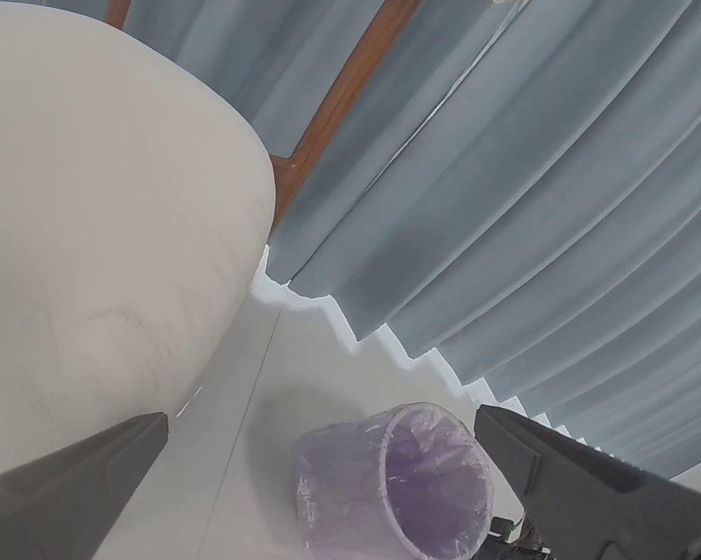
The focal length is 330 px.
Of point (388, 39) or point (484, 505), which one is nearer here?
point (388, 39)

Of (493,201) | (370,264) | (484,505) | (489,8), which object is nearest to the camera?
(489,8)

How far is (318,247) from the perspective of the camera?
66.1 centimetres

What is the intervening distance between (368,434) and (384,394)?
38.4 centimetres

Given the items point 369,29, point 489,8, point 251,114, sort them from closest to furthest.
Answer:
point 369,29 < point 489,8 < point 251,114

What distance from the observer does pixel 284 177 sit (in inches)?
13.29

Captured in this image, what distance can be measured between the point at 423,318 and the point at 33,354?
80.5cm

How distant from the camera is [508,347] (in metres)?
0.83

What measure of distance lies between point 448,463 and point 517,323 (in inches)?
18.06

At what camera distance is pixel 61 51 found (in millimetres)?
154

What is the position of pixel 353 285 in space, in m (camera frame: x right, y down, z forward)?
(0.009, 0.012, 0.792)

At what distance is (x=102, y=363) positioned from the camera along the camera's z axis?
0.09 metres

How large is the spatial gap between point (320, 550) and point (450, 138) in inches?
25.66

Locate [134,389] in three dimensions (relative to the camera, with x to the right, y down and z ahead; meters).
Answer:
(-0.072, 0.039, 0.095)

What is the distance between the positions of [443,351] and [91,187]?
94.4 cm

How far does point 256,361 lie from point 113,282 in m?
0.55

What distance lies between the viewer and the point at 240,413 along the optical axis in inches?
21.10

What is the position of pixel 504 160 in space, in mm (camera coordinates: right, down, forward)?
(282, -211, 543)

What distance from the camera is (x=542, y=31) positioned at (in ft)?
1.24

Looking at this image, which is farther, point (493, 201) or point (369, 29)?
point (493, 201)

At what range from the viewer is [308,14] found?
0.40 m

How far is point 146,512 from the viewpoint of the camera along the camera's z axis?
0.35 m

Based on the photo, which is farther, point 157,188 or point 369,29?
point 369,29
